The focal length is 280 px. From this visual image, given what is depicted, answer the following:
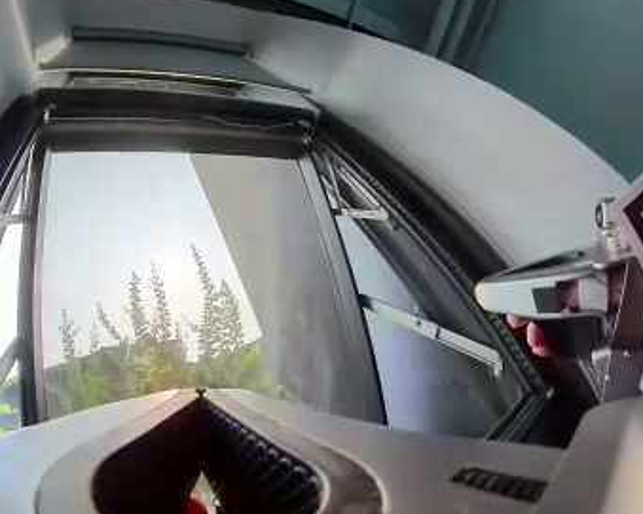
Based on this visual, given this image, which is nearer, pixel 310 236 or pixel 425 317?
pixel 425 317

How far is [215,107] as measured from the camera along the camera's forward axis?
58.4cm

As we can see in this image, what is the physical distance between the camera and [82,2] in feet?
1.888

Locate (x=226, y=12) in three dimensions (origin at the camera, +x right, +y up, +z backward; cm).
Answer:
(-30.2, 101.8, -93.0)

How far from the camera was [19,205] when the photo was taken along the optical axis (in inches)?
11.56

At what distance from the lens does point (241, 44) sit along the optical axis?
1061mm

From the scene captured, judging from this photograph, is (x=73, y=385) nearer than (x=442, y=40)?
Yes

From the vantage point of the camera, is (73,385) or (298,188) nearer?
(73,385)

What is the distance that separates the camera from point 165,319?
460 mm

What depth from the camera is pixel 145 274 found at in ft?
1.512

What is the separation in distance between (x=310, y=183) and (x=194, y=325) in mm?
481

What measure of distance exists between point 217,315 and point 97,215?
0.315 m

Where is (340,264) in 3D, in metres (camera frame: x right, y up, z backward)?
(0.045, -0.018, -0.713)

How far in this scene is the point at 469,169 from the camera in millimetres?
546

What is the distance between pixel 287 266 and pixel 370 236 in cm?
20.4

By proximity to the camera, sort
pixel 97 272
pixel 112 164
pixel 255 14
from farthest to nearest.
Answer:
pixel 255 14 > pixel 112 164 > pixel 97 272

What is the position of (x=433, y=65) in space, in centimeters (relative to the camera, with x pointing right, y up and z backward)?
(25.1, 37.4, -54.6)

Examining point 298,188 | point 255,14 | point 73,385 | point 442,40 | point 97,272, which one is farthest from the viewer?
point 442,40

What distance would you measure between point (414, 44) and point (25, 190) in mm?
2190

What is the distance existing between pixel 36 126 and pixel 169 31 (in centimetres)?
87.1

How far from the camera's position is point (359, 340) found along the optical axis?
2.201ft

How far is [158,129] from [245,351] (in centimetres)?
51.0

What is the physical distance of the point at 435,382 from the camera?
0.649 m
